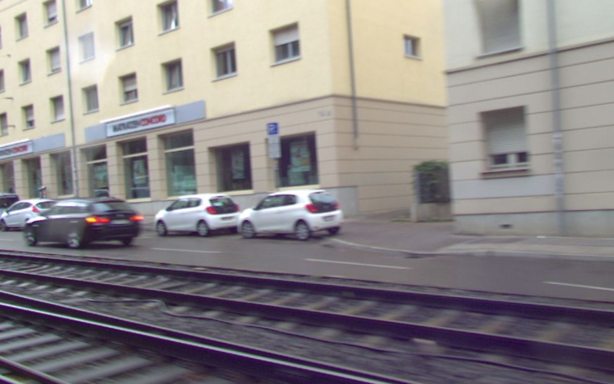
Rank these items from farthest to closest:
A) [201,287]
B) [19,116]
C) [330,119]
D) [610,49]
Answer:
[19,116], [330,119], [610,49], [201,287]

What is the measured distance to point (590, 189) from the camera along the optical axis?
1515cm

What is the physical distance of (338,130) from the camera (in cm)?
2444

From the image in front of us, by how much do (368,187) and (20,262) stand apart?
1361cm

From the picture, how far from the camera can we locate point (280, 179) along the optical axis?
27397mm

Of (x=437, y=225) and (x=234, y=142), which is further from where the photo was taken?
(x=234, y=142)

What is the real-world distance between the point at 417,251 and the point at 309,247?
141 inches

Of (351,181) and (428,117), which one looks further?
(428,117)

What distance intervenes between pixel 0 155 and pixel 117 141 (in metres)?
14.2

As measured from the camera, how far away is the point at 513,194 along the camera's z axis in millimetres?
16403

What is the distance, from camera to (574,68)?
1526cm

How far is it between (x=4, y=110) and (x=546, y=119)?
1484 inches

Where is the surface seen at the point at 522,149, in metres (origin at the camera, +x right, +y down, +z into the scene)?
(5.60, -1.06, 16.66)

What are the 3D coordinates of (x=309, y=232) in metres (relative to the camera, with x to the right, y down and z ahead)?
(0.09, 1.17, 19.38)

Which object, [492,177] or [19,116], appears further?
[19,116]

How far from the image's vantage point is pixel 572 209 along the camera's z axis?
15400 millimetres

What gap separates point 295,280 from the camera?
33.4 feet

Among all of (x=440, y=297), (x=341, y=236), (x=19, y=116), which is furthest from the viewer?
(x=19, y=116)

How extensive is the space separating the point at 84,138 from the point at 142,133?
5.65 meters

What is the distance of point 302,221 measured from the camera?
64.6ft

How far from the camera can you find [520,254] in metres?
13.4

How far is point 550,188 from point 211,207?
38.1 ft

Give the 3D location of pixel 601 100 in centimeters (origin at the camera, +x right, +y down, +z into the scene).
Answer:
(685, -206, 1486)
